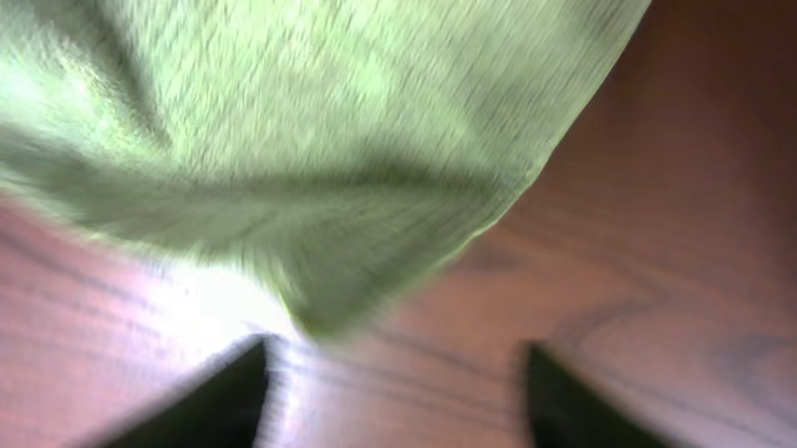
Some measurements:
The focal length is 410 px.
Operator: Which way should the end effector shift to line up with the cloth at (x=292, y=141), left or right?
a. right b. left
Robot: b
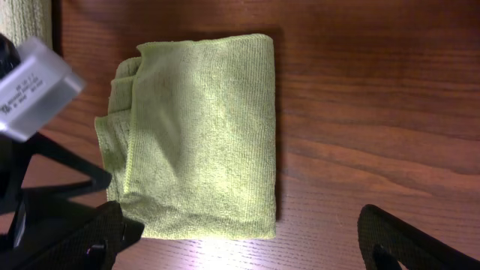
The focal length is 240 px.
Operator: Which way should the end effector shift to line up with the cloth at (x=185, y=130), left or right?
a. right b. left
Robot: b
